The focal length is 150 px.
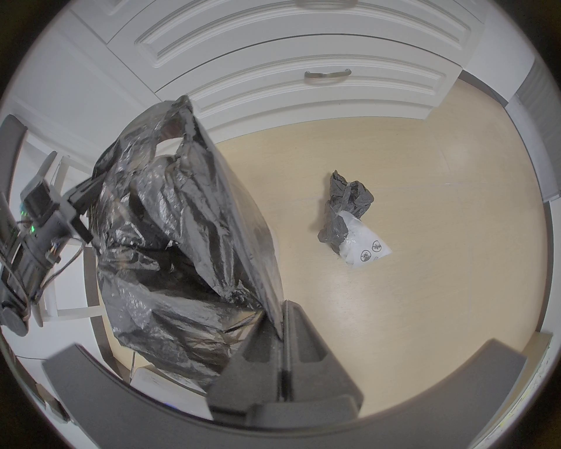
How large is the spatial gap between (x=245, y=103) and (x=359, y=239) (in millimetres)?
420

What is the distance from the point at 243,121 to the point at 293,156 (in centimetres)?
18.6

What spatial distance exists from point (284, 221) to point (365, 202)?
19.6cm

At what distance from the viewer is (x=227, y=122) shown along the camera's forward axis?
377mm

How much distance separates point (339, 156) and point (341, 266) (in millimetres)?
292

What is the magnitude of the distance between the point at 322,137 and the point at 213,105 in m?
0.314

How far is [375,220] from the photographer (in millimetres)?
338

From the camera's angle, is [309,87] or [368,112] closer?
[309,87]

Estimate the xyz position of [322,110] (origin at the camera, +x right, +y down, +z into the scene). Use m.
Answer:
(0.121, -0.334, 0.370)

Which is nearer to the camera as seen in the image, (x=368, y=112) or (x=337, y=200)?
(x=337, y=200)

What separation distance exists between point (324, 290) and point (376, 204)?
0.821ft

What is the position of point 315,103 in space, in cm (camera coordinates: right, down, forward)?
(9.6, -33.5, 34.1)

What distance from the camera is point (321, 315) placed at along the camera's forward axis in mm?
323

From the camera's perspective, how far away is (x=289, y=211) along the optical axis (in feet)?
1.260

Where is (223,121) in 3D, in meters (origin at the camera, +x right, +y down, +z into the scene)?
(-0.165, -0.296, 0.367)

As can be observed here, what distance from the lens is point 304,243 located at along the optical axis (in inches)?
14.29

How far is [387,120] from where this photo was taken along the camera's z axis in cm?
37.0

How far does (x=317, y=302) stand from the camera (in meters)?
0.330

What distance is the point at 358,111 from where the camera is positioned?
0.365m

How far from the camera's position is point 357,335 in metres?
0.298
